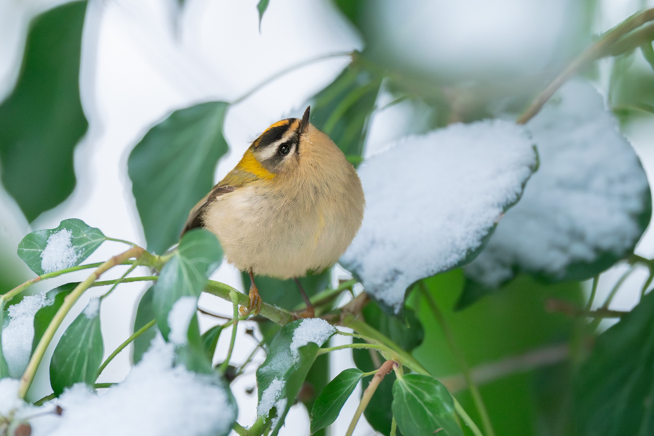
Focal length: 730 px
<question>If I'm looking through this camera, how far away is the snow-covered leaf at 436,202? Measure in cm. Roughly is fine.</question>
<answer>~24 cm.</answer>
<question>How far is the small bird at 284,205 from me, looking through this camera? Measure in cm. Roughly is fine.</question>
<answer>~23 cm.</answer>
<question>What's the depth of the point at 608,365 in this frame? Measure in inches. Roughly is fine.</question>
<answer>~10 in.</answer>
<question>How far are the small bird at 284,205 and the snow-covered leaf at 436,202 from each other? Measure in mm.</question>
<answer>~49 mm.</answer>
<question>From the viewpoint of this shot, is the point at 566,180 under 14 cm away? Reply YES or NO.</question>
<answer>NO.</answer>
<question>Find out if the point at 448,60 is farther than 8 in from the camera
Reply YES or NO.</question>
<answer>YES.</answer>
